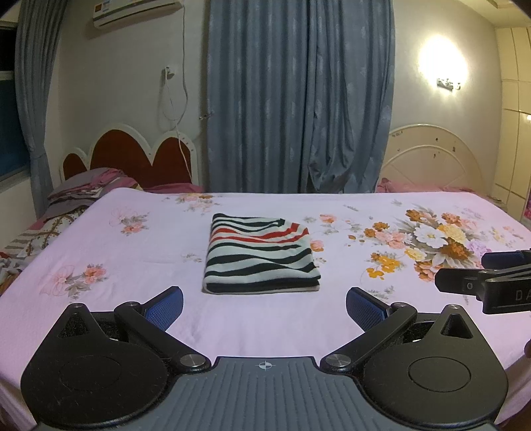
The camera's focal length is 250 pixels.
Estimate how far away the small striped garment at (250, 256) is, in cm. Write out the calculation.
Real size ≈ 21.7 cm
Edge pixels: (207, 252), (313, 262)
Size in pixels = √((313 − 207)² + (262 − 252)²) = 106 px
Distance = focal length × real size / size in pixels = 250 × 21.7 / 106 = 51.2 cm
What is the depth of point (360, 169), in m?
1.86
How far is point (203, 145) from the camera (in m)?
1.88
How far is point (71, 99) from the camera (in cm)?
156.2
